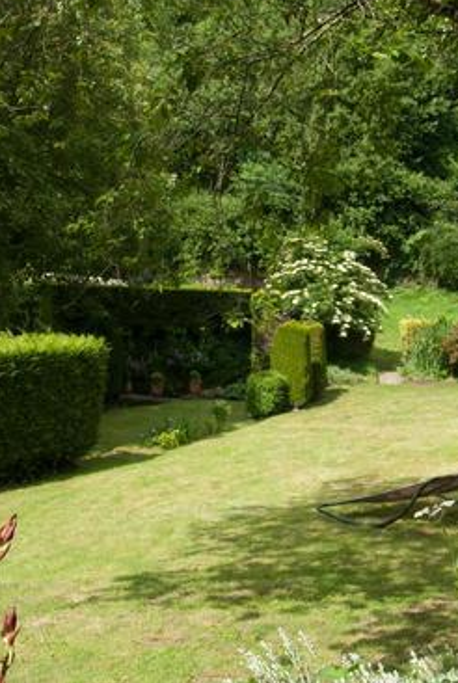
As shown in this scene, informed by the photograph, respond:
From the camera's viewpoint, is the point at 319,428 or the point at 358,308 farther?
the point at 358,308

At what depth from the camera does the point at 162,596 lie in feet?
26.7

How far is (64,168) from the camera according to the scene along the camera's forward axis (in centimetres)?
1850

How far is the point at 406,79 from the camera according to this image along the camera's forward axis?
9027 millimetres

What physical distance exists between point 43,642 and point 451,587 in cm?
290

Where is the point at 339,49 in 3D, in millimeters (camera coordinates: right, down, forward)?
(869, -2263, 8539)

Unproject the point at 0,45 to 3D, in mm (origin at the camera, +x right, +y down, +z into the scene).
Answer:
(-1620, -2092, 7890)

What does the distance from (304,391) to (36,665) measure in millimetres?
12478

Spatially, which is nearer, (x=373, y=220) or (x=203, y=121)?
(x=203, y=121)

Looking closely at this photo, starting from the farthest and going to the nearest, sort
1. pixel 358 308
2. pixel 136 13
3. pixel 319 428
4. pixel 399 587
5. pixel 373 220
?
pixel 373 220, pixel 358 308, pixel 319 428, pixel 136 13, pixel 399 587

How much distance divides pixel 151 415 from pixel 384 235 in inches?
423

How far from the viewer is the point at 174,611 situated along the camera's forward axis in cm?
766

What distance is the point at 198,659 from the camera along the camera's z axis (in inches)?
254

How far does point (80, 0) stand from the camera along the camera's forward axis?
25.3 ft

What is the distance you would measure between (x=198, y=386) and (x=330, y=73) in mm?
14609

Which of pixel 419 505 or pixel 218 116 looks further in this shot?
pixel 419 505

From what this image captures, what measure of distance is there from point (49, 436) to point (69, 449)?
1.63 feet

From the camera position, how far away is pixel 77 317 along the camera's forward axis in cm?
2189

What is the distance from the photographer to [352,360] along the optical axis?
2261 cm

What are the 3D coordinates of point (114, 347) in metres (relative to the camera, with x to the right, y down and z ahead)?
(-2.33, 0.13, 21.90)

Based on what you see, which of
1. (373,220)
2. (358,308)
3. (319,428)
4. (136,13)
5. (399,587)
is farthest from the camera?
(373,220)

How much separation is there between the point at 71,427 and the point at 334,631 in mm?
8917

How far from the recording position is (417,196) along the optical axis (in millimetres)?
28444
